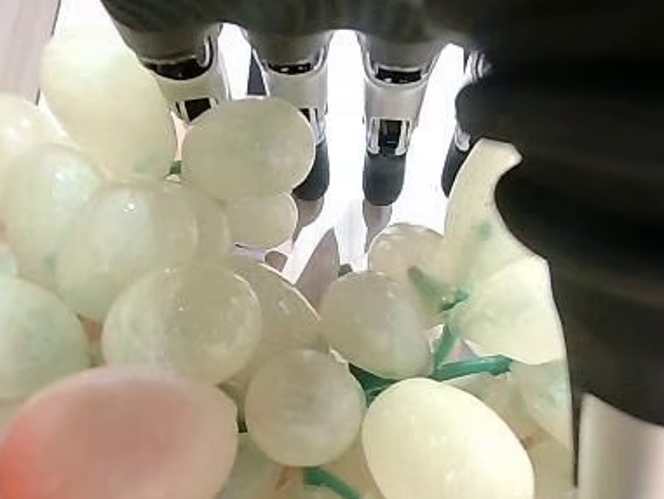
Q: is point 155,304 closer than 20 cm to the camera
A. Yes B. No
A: A
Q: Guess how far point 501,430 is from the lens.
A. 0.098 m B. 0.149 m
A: A
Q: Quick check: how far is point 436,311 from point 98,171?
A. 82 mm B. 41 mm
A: A
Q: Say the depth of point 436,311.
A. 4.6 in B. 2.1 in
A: A
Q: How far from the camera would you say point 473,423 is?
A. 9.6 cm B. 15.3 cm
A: A
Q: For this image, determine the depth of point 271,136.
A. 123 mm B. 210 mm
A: A
